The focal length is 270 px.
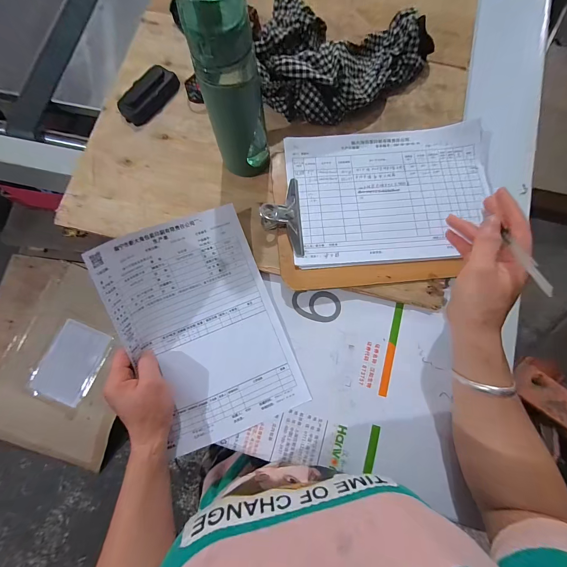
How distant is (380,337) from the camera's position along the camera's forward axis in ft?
1.236

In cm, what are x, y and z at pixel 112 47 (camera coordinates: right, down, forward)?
(-34.9, -48.1, 55.1)

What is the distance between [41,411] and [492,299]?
1653mm

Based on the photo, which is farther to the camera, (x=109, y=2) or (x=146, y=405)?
(x=109, y=2)

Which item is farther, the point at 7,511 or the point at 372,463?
the point at 7,511

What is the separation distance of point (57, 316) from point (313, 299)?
1.347 m

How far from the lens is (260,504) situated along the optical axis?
205 millimetres

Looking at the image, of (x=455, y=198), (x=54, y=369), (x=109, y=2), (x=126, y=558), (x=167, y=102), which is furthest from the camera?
(x=54, y=369)

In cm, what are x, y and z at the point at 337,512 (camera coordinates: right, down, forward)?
(3.8, 16.2, 19.1)

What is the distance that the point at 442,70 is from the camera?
0.457m

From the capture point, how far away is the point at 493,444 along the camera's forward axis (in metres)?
0.271

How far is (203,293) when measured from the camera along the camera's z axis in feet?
1.246

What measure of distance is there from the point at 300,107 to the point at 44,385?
1475mm

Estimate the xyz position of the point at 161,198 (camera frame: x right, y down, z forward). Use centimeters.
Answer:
(-18.7, -13.1, 41.6)

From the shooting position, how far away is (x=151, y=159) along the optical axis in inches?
16.92

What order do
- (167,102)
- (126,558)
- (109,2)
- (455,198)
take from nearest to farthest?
(126,558) < (455,198) < (167,102) < (109,2)

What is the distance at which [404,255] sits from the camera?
37.4 centimetres

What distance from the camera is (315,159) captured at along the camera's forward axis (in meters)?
0.414

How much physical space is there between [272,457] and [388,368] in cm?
18.9

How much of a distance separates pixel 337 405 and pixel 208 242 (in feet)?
0.922

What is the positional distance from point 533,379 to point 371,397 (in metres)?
1.148

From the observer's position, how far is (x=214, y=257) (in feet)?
1.251

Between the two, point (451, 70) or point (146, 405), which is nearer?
point (146, 405)
